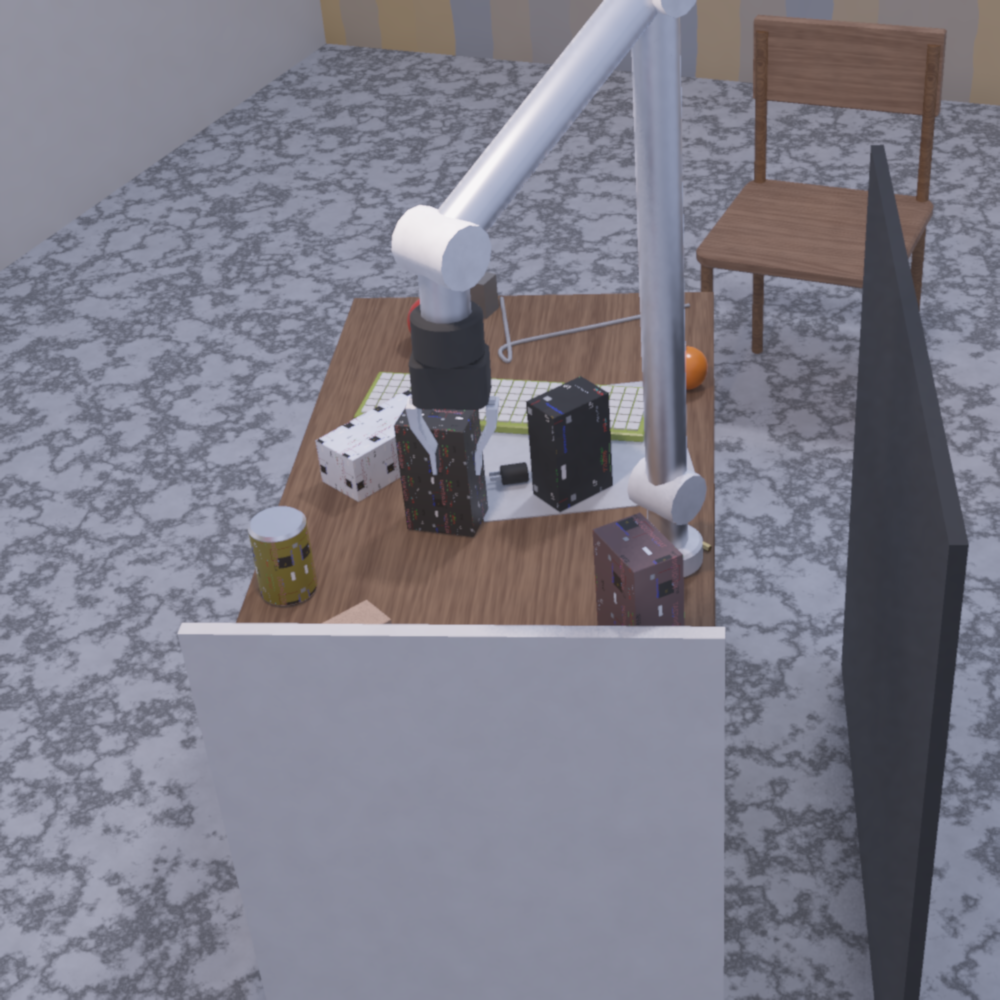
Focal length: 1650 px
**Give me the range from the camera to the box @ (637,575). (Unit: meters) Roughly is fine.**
1.8

